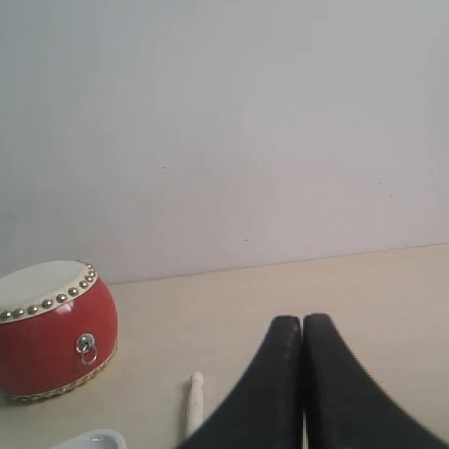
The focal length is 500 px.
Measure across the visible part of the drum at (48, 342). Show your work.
True size ≈ 13.9 cm
Edge pixels: (24, 269), (65, 391)
Size in pixels = √((65 - 24)² + (391 - 269)²) = 129 px
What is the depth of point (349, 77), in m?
0.618
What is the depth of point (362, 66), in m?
0.613
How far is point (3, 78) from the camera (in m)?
0.622
